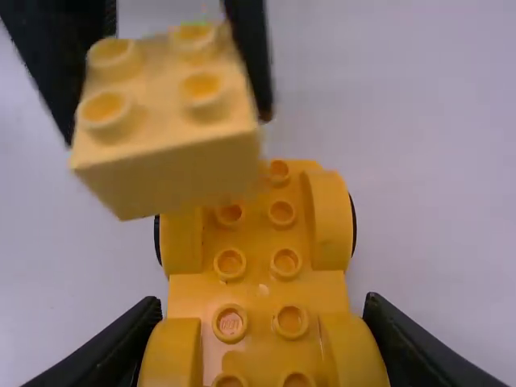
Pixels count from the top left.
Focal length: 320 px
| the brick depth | 5.4 cm |
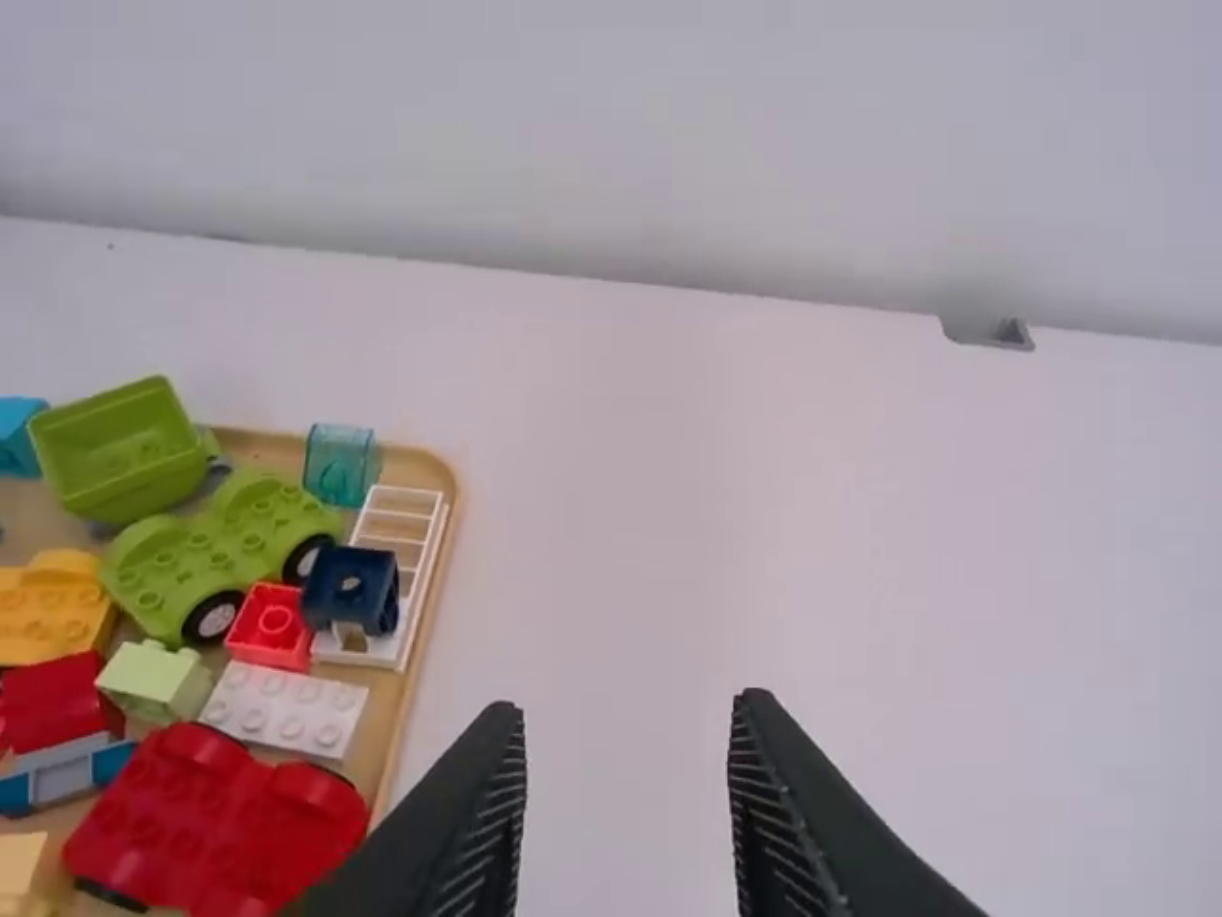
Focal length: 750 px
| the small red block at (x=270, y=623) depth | 32.2 cm |
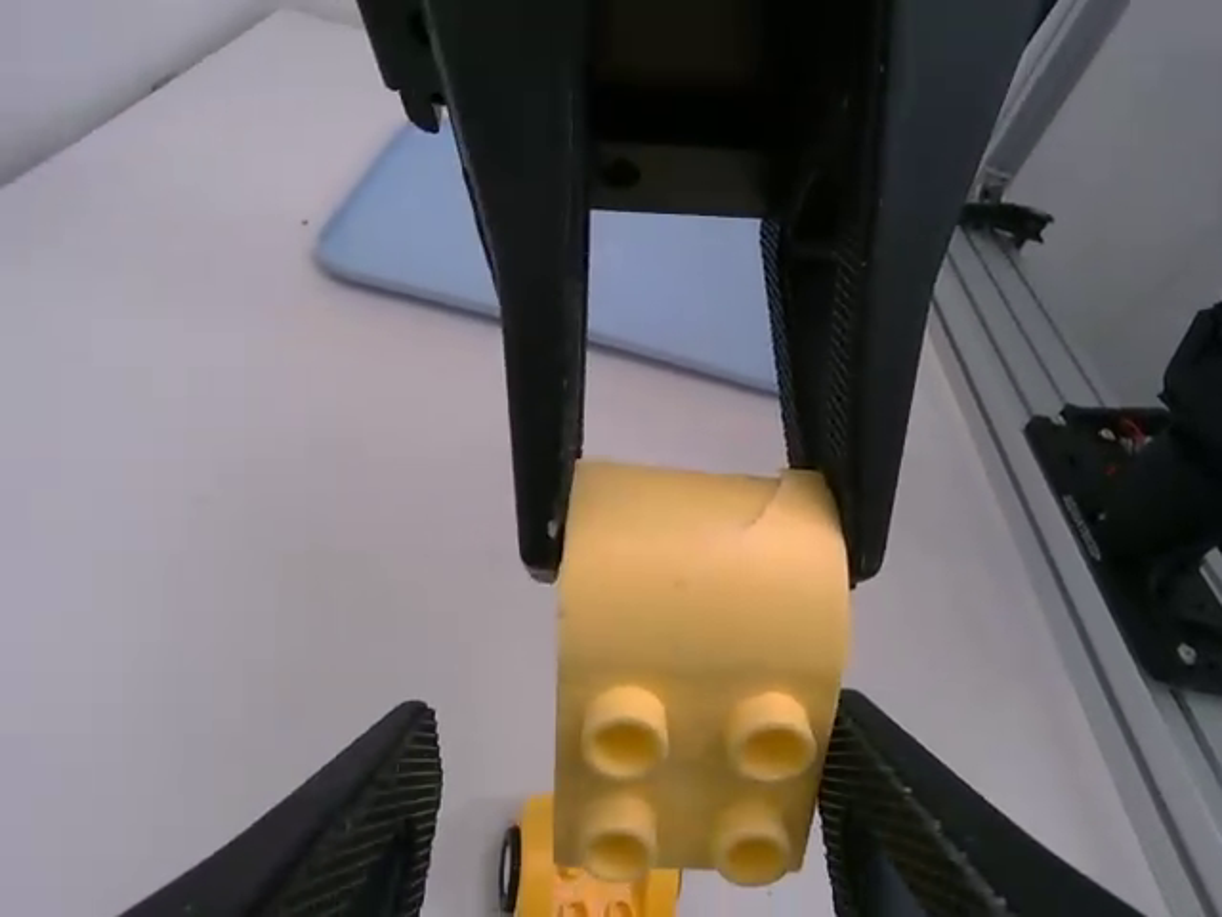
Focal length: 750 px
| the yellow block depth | 8.1 cm |
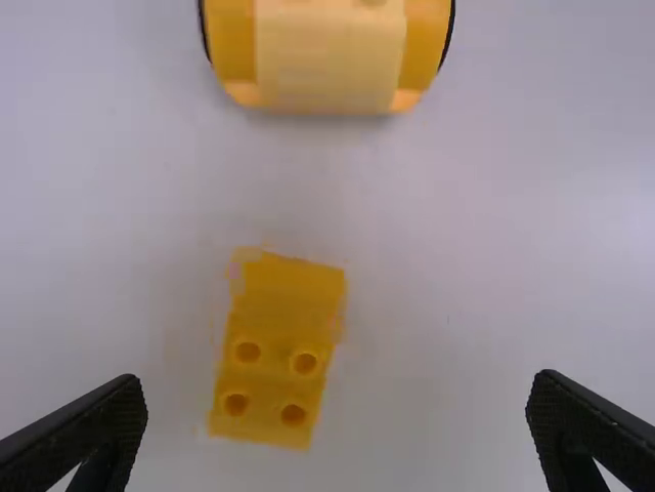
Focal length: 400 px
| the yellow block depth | 10.9 cm |
